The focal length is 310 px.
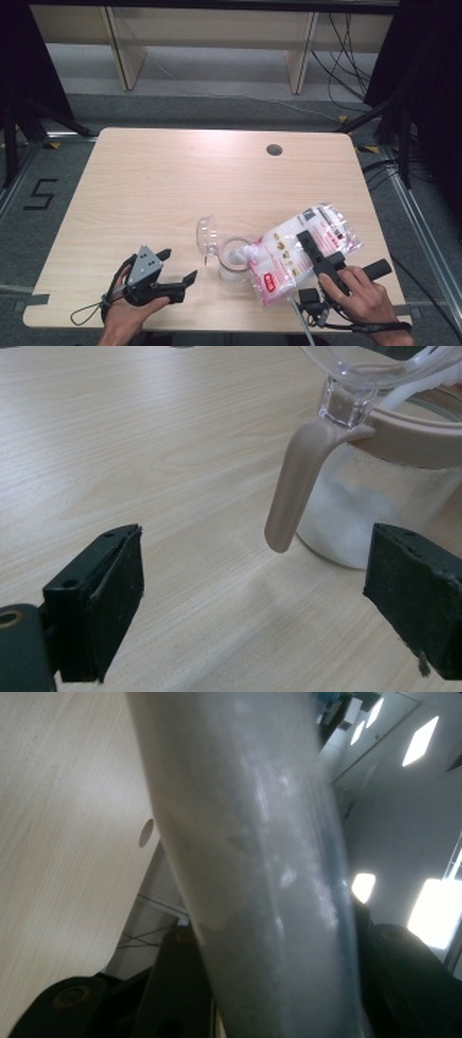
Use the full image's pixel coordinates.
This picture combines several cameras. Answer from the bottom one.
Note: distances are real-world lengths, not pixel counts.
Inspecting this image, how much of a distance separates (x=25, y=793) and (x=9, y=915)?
115 millimetres

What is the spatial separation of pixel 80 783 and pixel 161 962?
0.890 feet

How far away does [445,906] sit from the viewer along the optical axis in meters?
2.692

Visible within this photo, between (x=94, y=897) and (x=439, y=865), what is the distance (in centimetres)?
319.9

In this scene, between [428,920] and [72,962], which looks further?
[428,920]

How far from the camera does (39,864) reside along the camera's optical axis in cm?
28.6

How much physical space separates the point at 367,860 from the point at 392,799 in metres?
0.745

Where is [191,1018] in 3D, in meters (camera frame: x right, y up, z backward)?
(-0.007, -0.027, -0.055)

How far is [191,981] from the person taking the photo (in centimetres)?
6.4

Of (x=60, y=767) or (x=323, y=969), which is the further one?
(x=60, y=767)

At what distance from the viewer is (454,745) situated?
303.9cm

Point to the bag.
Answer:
[263,858]

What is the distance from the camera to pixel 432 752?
3223 millimetres

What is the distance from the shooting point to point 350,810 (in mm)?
3973

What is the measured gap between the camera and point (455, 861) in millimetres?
2715

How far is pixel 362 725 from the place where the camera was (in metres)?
3.884

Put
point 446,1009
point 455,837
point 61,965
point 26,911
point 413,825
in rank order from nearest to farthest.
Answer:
1. point 446,1009
2. point 26,911
3. point 61,965
4. point 455,837
5. point 413,825

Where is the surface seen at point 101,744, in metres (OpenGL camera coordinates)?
(-0.121, 0.113, -0.298)
